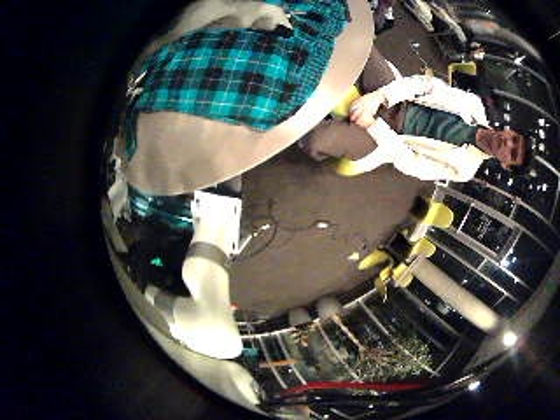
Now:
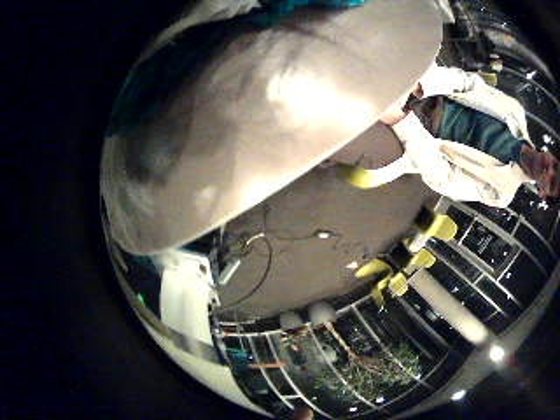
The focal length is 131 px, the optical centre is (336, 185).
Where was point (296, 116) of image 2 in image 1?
[289, 124]
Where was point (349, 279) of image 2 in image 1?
[352, 271]
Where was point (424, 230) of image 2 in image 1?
[420, 218]
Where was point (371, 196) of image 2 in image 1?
[365, 189]
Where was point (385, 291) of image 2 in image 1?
[389, 282]
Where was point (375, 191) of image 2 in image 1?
[366, 183]
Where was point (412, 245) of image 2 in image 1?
[412, 236]
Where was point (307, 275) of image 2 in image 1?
[311, 267]
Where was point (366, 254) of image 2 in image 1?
[366, 245]
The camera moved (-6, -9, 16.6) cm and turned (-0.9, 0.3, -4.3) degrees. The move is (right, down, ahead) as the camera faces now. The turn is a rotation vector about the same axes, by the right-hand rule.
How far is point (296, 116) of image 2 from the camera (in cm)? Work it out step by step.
Match in image 1: (289, 124)
Lens distortion: too large to triangulate
Depth ≈ 7.1 cm
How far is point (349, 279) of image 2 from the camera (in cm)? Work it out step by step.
Match in image 1: (352, 271)
Lens distortion: too large to triangulate
Depth ≈ 210.7 cm
